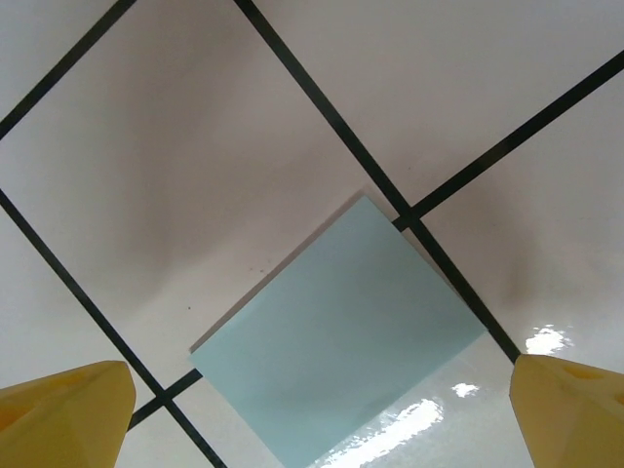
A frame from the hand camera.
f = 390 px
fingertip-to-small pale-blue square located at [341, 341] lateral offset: 0.7 centimeters right
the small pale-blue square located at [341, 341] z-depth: 11.9 centimeters
